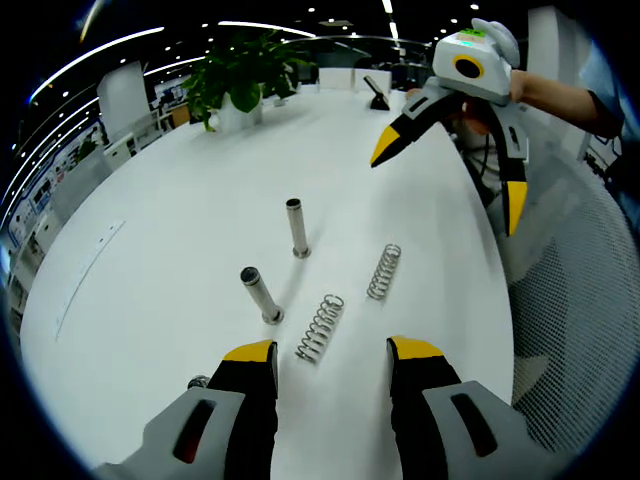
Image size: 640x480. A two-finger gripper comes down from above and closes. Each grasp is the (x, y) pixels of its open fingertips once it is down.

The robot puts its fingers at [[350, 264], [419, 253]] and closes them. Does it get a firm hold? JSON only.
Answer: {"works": true}

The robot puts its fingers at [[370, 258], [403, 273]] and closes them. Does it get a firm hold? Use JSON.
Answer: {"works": true}

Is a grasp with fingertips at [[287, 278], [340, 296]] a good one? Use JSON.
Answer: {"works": false, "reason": "misses"}

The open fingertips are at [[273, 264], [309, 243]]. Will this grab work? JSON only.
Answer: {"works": false, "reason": "misses"}

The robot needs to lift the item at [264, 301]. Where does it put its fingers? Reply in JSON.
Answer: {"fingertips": [[242, 310], [283, 287]]}

